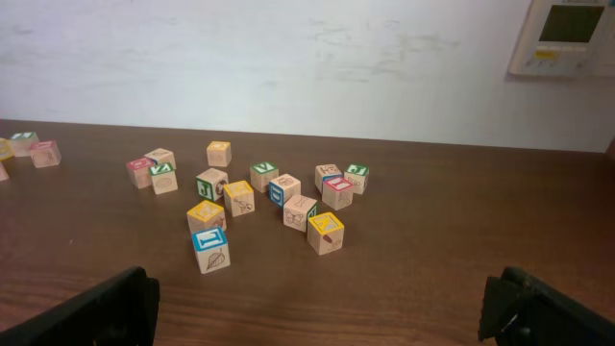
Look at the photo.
Next, the distance between the surface at 166,251 and the surface at 143,179.
about 14.8 cm
Next, the distance between the surface at 421,237 and the surface at 320,155.
about 24.1 cm
Next, the distance between the surface at 481,295 and the surface at 318,79.
about 42.3 cm
The surface at 421,237 is how far from the camera?
about 36.9 cm
Please identify which of the surface at 318,79 and the surface at 143,179 is nearest the camera.
the surface at 143,179
Need depth of the surface at 40,217 from the camera.
about 37.7 cm
Need to know how much deeper the surface at 320,155 is than the surface at 481,295.
about 25.5 cm
